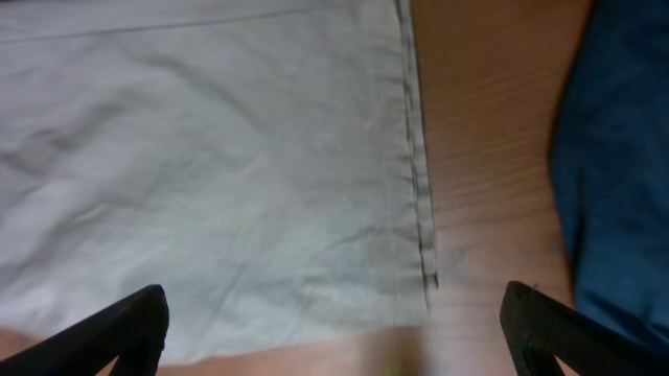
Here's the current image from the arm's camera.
| the navy garment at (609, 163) in-plane gripper correction | Right: 6.2 inches and up: 0.2 inches. |
| TCP to the navy garment along tool axis | 4.2 inches. |
